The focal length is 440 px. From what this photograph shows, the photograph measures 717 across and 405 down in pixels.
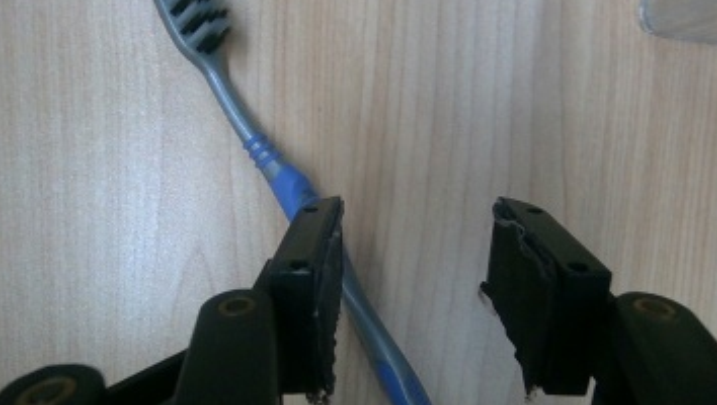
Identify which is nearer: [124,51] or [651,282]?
[124,51]

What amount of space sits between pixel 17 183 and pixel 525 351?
0.148 metres

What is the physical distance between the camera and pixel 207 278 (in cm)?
14.4

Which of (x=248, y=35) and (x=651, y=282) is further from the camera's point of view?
(x=651, y=282)

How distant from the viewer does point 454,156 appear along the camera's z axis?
0.149 m

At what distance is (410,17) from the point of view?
143mm

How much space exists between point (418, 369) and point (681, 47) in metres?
0.150

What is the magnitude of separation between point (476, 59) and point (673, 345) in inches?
4.37

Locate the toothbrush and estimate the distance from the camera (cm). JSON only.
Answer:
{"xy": [280, 179], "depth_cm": 13.2}

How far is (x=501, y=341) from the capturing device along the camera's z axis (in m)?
0.158

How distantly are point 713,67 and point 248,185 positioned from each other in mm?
173

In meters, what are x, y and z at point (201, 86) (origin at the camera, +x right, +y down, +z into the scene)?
(-0.048, -0.036, 0.138)

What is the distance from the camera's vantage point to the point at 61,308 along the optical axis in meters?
0.139

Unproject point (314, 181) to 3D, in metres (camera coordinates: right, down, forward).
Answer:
(-0.014, -0.007, 0.145)

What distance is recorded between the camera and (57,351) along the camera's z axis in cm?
14.0

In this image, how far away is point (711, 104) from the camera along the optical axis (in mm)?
159

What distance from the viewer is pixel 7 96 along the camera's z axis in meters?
0.132
